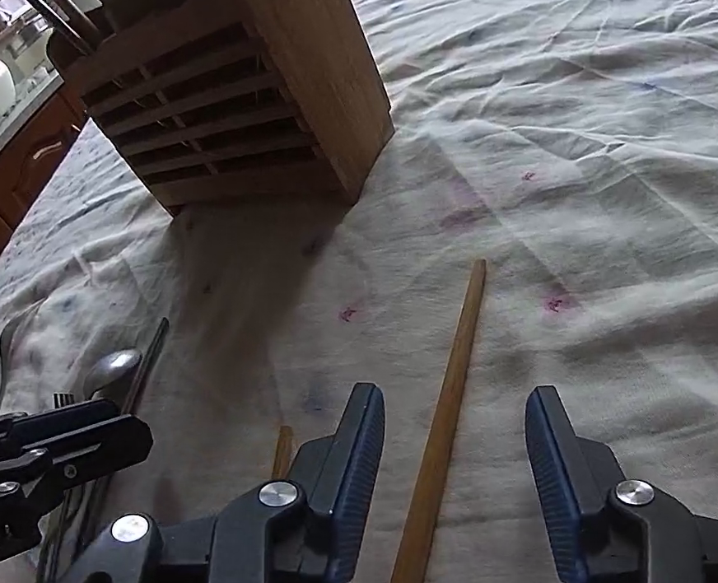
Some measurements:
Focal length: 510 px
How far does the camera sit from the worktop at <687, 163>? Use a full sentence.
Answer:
Looking through the camera, the worktop at <687, 163> is about 0.157 meters away.
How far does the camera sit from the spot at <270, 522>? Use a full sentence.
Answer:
Looking through the camera, the spot at <270, 522> is about 0.072 meters away.
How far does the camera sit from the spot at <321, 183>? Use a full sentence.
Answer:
Looking through the camera, the spot at <321, 183> is about 0.228 meters away.
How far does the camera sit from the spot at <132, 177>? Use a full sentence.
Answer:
Looking through the camera, the spot at <132, 177> is about 0.379 meters away.
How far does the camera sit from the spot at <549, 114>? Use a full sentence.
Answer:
Looking through the camera, the spot at <549, 114> is about 0.210 meters away.
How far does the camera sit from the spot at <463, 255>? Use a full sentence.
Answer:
Looking through the camera, the spot at <463, 255> is about 0.180 meters away.
